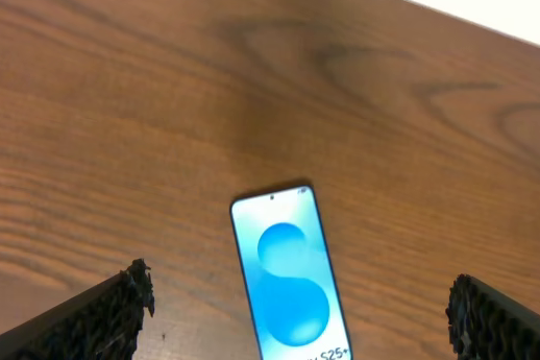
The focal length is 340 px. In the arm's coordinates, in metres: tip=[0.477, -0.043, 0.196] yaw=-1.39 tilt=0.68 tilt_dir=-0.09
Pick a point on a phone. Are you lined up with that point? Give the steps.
Phone: pixel (281, 245)
Spot straight below the gripper: (249, 257)
Error right in the picture ≈ 0.027 m
Error up in the picture ≈ 0.009 m
Picture right, in the arm's axes = (cos(yaw), sin(yaw)) = (cos(-1.39), sin(-1.39)) = (0.180, -0.984)
Picture up, in the arm's axes = (-sin(yaw), cos(yaw)) = (0.984, 0.180)
Move = error right × picture right + error up × picture up = 0.027 × (0.180, -0.984) + 0.009 × (0.984, 0.180) = (0.014, -0.025) m
New position = tip + move = (0.477, -0.043) + (0.014, -0.025) = (0.491, -0.068) m
Distance to move = √(0.014² + (-0.025)²) = 0.029 m
Lined up (within 0.02 m)? 0.029 ≥ 0.02, so no
